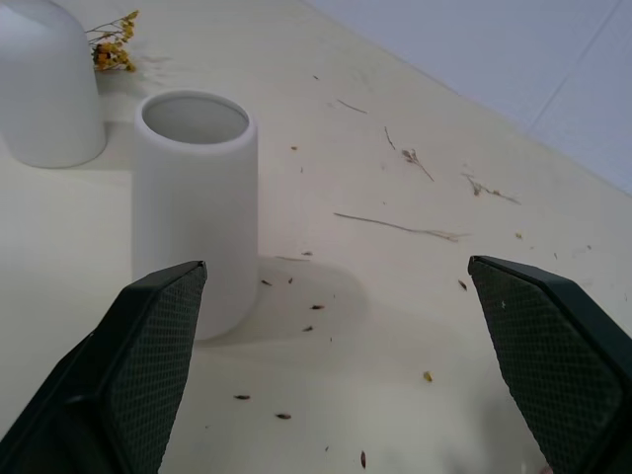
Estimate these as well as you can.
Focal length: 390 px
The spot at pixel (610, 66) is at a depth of 486 mm.
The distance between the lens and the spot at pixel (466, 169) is 444 mm.
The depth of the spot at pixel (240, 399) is 200 mm.
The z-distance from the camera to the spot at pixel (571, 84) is 522 mm.
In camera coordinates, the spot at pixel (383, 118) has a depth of 488 mm.
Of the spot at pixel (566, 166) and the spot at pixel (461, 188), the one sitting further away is the spot at pixel (566, 166).
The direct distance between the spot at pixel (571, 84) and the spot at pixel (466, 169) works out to 232 mm.
